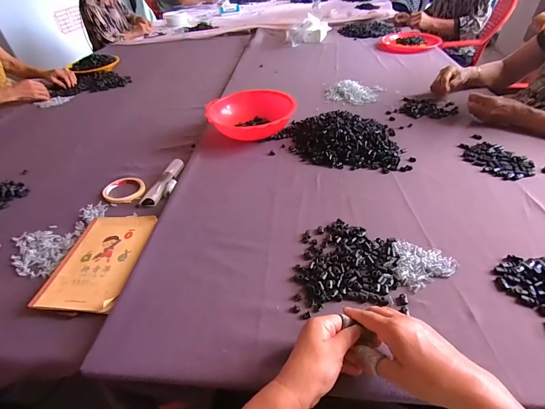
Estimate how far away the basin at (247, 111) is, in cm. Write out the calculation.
Edge pixels: (205, 116), (297, 104)
Actual size ≈ 26.8 cm
Size in pixels = √((297 − 205)² + (116 − 104)²) = 93 px
Focal length ≈ 300 px
Depth = focal length × actual size / size in pixels = 300 × 26.8 / 93 = 86.5 cm
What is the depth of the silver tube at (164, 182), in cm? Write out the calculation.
Edge pixels: (182, 160), (145, 206)
Actual size ≈ 14.4 cm
Size in pixels = √((182 − 145)² + (206 − 160)²) = 59 px
Depth = focal length × actual size / size in pixels = 300 × 14.4 / 59 = 73.2 cm
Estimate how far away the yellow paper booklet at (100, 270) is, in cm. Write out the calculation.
Edge pixels: (28, 306), (157, 218)
Actual size ≈ 29.0 cm
Size in pixels = √((157 − 28)² + (306 − 218)²) = 156 px
Depth = focal length × actual size / size in pixels = 300 × 29.0 / 156 = 55.8 cm
